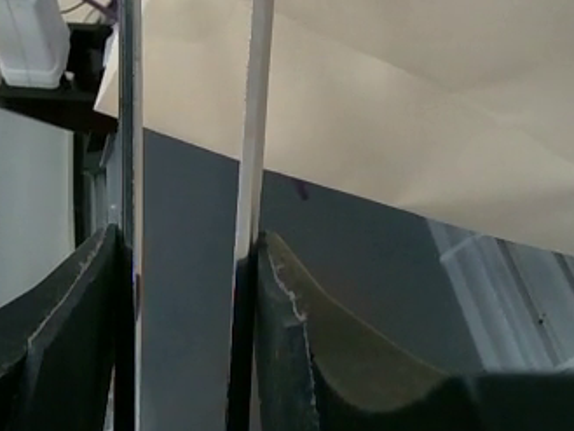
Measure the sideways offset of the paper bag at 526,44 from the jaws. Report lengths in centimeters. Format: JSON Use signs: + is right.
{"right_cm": 10.0}

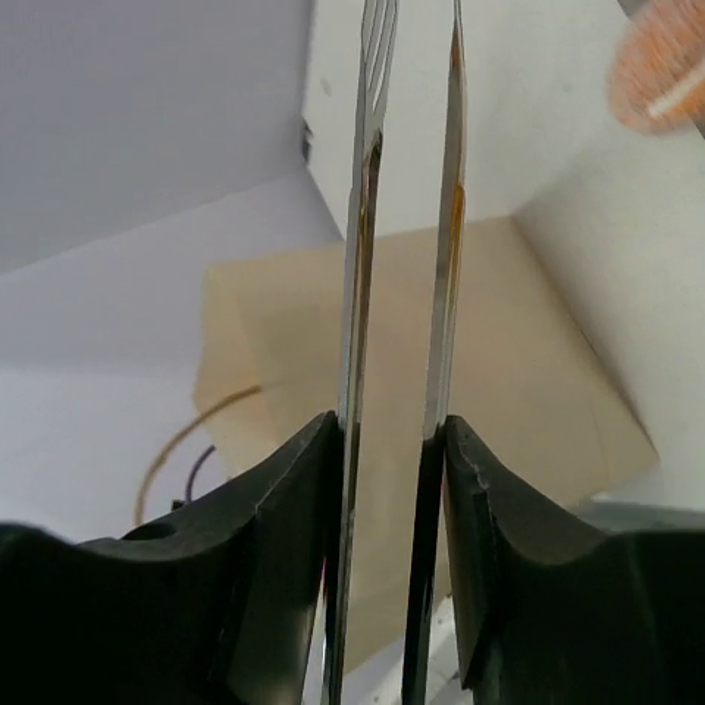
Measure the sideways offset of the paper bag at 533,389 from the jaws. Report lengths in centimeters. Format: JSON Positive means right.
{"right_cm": 9.8}

